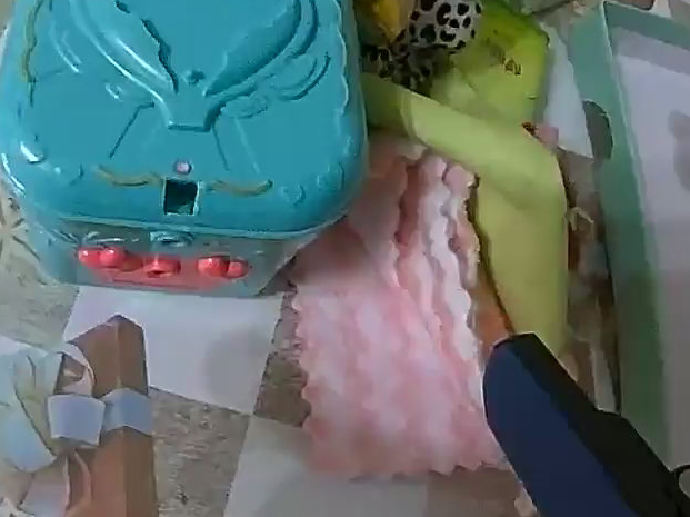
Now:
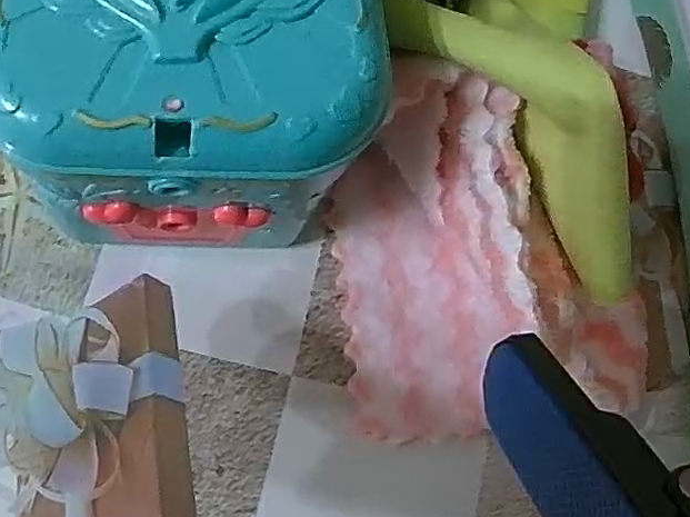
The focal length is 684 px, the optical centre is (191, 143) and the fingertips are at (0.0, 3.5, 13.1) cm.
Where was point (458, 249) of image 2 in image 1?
[409, 307]
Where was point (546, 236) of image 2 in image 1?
[490, 299]
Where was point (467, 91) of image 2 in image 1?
[426, 167]
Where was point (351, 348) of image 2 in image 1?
[308, 392]
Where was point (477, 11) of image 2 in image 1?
[437, 93]
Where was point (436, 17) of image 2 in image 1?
[405, 99]
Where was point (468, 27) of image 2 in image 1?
[433, 110]
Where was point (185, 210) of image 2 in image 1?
[170, 259]
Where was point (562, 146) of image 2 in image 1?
[510, 220]
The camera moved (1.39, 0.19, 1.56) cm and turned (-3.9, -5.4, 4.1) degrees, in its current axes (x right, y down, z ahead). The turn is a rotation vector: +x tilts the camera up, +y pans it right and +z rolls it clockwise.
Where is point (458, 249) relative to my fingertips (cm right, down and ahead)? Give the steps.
Match in image 1: (409, 307)
Lens distortion: too large to triangulate
Depth by eye ≈ 18.6 cm
Right of the camera ≈ 7.7 cm
Down from the camera ≈ 3.1 cm
From the fingertips = (right, down, depth) - fingertips = (7.7, 3.1, 18.6) - (0.0, 3.5, 13.1) = (7.7, -0.4, 5.5) cm
Between the fingers? no
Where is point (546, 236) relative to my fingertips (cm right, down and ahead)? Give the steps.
Match in image 1: (490, 299)
Lens distortion: too large to triangulate
Depth by eye ≈ 14.6 cm
Right of the camera ≈ 8.4 cm
Down from the camera ≈ 2.2 cm
From the fingertips = (right, down, depth) - fingertips = (8.4, 2.2, 14.6) - (0.0, 3.5, 13.1) = (8.4, -1.3, 1.5) cm
Between the fingers? no
